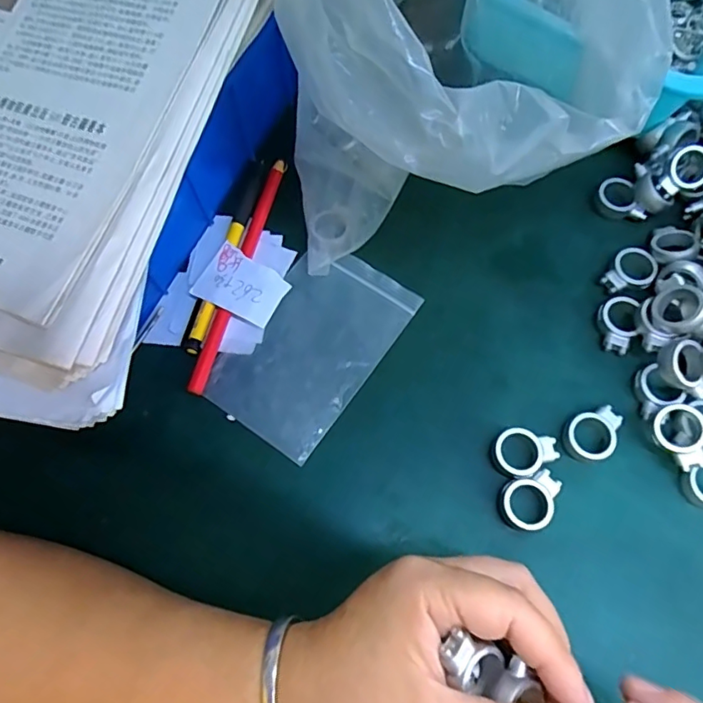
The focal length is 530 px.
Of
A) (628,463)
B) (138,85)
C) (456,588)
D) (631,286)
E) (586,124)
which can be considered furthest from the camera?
(631,286)

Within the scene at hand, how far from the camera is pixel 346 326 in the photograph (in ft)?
1.06

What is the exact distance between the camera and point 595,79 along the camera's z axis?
275 mm

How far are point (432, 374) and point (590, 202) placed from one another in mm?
163

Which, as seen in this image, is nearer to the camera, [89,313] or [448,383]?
[89,313]

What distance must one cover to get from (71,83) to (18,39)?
0.04m

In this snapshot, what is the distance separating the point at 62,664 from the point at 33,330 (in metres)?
0.13

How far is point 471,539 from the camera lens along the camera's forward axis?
27.8 centimetres

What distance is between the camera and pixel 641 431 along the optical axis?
29.4 centimetres

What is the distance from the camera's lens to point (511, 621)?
0.19 meters

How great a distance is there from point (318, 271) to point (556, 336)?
0.15m

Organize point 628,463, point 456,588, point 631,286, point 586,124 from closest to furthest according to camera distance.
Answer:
point 456,588 → point 586,124 → point 628,463 → point 631,286

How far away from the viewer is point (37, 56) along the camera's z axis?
25.1 centimetres

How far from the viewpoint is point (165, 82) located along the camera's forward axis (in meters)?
0.23

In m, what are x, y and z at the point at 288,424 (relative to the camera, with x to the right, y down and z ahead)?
(-0.036, 0.041, 0.299)

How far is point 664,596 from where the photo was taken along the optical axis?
266 millimetres

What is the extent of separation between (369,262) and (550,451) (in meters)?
0.15

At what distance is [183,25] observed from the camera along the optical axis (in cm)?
23.8

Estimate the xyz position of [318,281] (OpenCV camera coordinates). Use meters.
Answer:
(-0.021, -0.044, 0.332)

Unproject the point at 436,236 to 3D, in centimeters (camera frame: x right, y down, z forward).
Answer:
(5.6, -7.5, 34.6)

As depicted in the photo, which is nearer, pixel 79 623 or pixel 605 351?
pixel 79 623

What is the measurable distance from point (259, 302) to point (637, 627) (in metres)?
0.26

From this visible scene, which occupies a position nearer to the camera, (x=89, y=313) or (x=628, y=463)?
(x=89, y=313)
